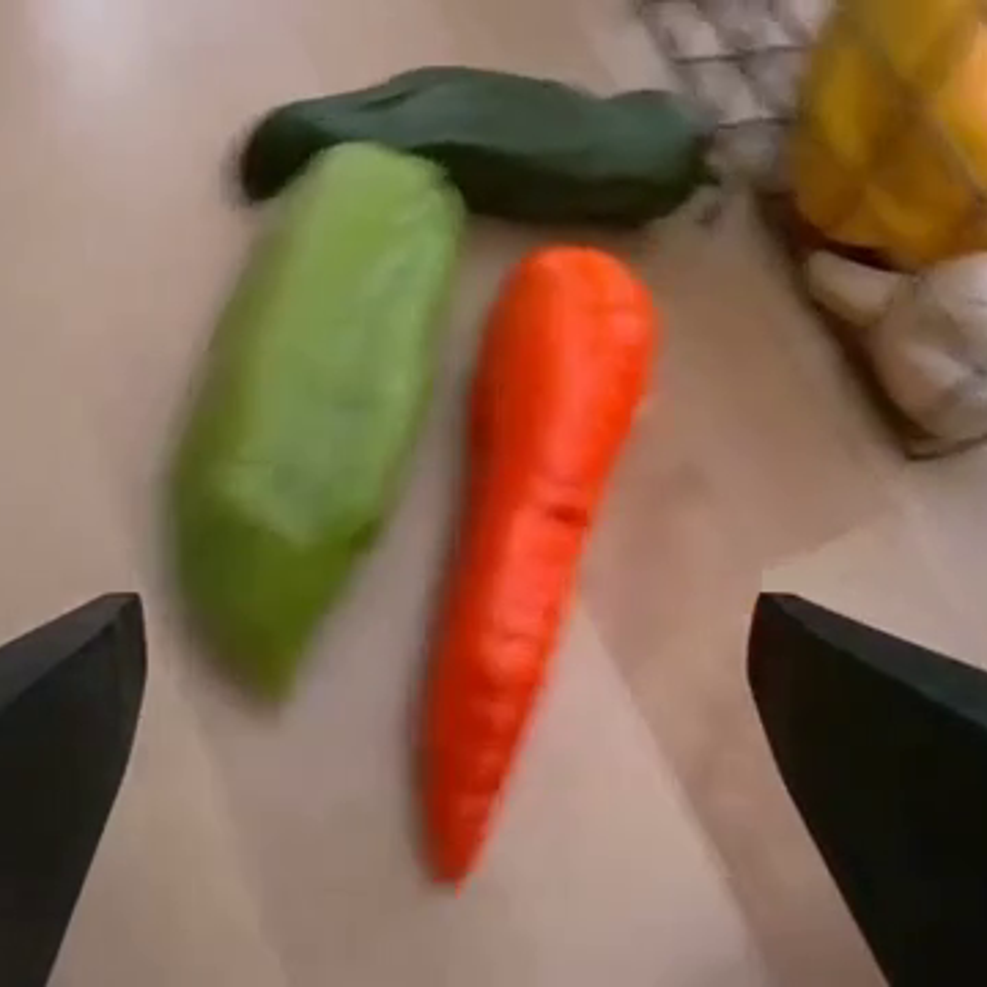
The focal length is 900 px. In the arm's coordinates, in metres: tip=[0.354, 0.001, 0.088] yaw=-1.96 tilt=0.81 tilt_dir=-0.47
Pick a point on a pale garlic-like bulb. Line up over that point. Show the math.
Pale garlic-like bulb: at (939, 338)
Where the gripper would land: (377, 767)
Offset right in the image ≈ 0.145 m
Offset up in the image ≈ 0.107 m
Image right, in the arm's axes = (cos(yaw), sin(yaw)) = (cos(-1.96), sin(-1.96)) = (-0.379, -0.925)
Image up, in the arm's axes = (-sin(yaw), cos(yaw)) = (0.925, -0.379)
Move = offset right × image right + offset up × image up = 0.145 × (-0.379, -0.925) + 0.107 × (0.925, -0.379) = (0.044, -0.175) m
New position = tip + move = (0.354, 0.001) + (0.044, -0.175) = (0.398, -0.174) m
Length of the move = √(0.044² + (-0.175)²) = 0.180 m
Lined up before moving (within 0.02 m)? 0.180 ≥ 0.02, so no
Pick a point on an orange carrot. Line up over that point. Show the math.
Orange carrot: at (535, 522)
Where the gripper would land: (377, 767)
Offset right in the image ≈ 0.032 m
Offset up in the image ≈ 0.048 m
Image right, in the arm's axes = (cos(yaw), sin(yaw)) = (cos(-1.96), sin(-1.96)) = (-0.379, -0.925)
Image up, in the arm's axes = (-sin(yaw), cos(yaw)) = (0.925, -0.379)
Move = offset right × image right + offset up × image up = 0.032 × (-0.379, -0.925) + 0.048 × (0.925, -0.379) = (0.032, -0.048) m
New position = tip + move = (0.354, 0.001) + (0.032, -0.048) = (0.386, -0.047) m
Length of the move = √(0.032² + (-0.048)²) = 0.058 m
Lined up before moving (within 0.02 m)? 0.058 ≥ 0.02, so no
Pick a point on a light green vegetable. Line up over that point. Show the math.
Light green vegetable: at (308, 398)
Where the gripper would land: (377, 767)
Offset right in the image ≈ -0.018 m
Offset up in the image ≈ 0.063 m
Image right, in the arm's axes = (cos(yaw), sin(yaw)) = (cos(-1.96), sin(-1.96)) = (-0.379, -0.925)
Image up, in the arm's axes = (-sin(yaw), cos(yaw)) = (0.925, -0.379)
Move = offset right × image right + offset up × image up = -0.018 × (-0.379, -0.925) + 0.063 × (0.925, -0.379) = (0.065, -0.007) m
New position = tip + move = (0.354, 0.001) + (0.065, -0.007) = (0.419, -0.006) m
Length of the move = √(0.065² + (-0.007)²) = 0.065 m
Lined up before moving (within 0.02 m)? 0.065 ≥ 0.02, so no
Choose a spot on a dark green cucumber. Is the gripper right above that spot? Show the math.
Dark green cucumber: at (483, 138)
Where the gripper would land: (377, 767)
Offset right in the image ≈ 0.025 m
Offset up in the image ≈ 0.151 m
Image right, in the arm's axes = (cos(yaw), sin(yaw)) = (cos(-1.96), sin(-1.96)) = (-0.379, -0.925)
Image up, in the arm's axes = (-sin(yaw), cos(yaw)) = (0.925, -0.379)
Move = offset right × image right + offset up × image up = 0.025 × (-0.379, -0.925) + 0.151 × (0.925, -0.379) = (0.130, -0.080) m
New position = tip + move = (0.354, 0.001) + (0.130, -0.080) = (0.484, -0.079) m
Length of the move = √(0.130² + (-0.080)²) = 0.153 m
Lined up (within 0.02 m)? 0.153 ≥ 0.02, so no
